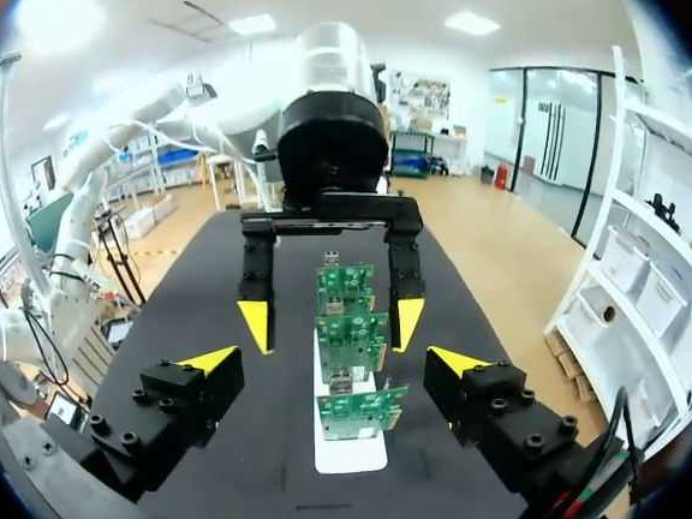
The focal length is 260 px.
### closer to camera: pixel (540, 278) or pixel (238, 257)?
pixel (238, 257)

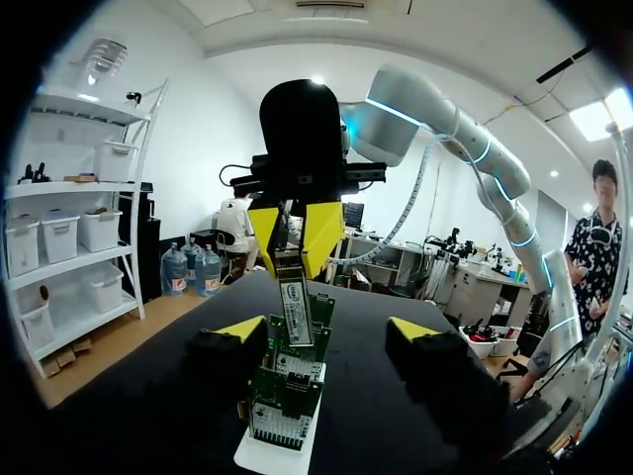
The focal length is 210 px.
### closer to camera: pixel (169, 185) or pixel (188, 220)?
pixel (169, 185)

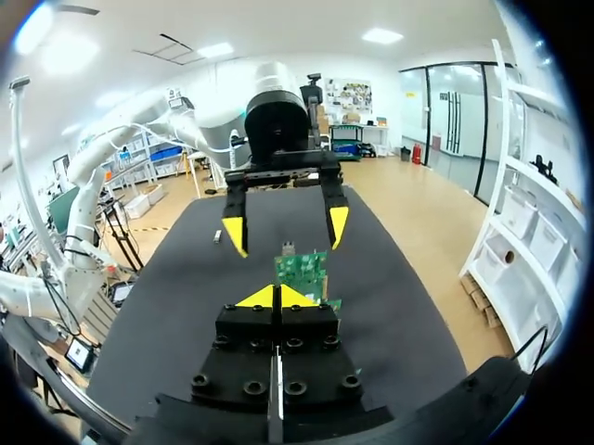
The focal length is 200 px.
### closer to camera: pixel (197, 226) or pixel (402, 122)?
pixel (197, 226)

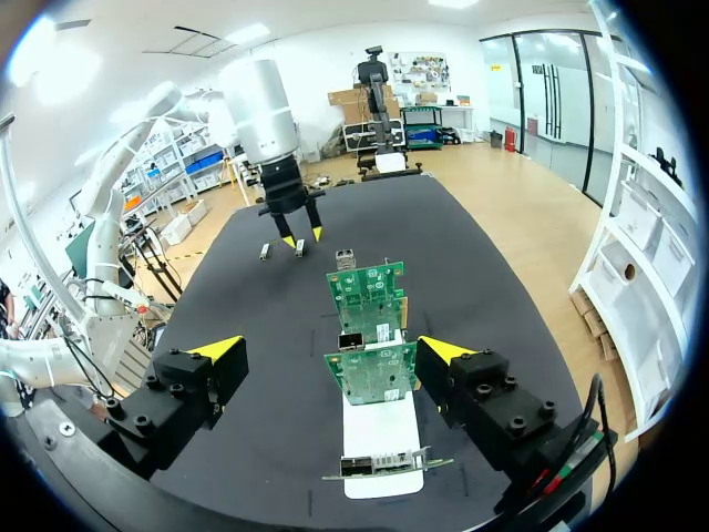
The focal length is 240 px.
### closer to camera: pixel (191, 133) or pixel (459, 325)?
pixel (459, 325)

